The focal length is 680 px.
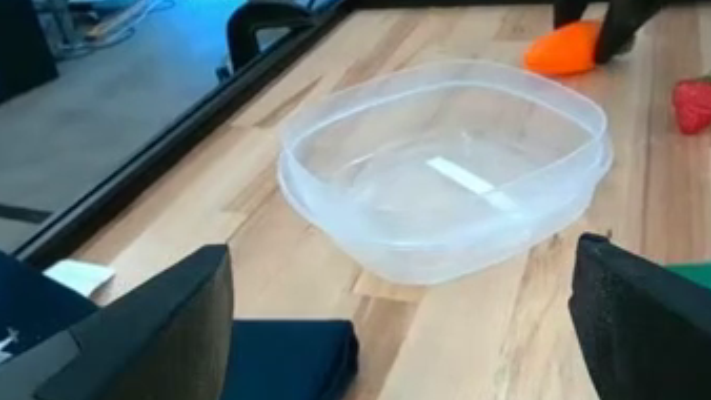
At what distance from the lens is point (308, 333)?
30.2 cm

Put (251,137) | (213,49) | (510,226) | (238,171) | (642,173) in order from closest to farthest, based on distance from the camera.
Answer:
(510,226)
(642,173)
(238,171)
(251,137)
(213,49)

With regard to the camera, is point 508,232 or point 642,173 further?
point 642,173

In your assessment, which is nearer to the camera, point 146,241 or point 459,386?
point 459,386

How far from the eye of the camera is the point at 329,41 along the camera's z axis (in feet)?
2.292

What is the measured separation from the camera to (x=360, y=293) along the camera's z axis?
13.81 inches

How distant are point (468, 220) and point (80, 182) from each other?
2.247 metres

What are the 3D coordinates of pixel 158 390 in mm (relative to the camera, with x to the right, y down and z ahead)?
(-22, 21, 76)

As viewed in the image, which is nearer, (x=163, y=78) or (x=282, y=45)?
(x=282, y=45)

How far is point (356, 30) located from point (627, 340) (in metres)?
0.661

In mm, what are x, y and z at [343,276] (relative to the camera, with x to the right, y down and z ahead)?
(-7, 40, 365)

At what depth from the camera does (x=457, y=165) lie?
1.434 feet

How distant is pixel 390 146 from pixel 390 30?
28.1 cm

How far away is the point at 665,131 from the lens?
44.4 cm

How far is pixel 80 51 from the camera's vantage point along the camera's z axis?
12.004 ft

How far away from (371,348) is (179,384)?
0.792 feet

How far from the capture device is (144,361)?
0.072 metres

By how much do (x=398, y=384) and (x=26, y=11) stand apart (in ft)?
11.305

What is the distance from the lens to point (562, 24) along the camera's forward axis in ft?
1.811

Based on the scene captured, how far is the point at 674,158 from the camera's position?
1.358ft

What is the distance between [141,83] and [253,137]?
2757 mm

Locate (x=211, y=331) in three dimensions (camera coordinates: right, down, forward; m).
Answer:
(-0.020, 0.018, 0.094)

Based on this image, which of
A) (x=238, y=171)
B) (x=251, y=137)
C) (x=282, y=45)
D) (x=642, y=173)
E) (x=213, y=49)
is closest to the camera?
(x=642, y=173)
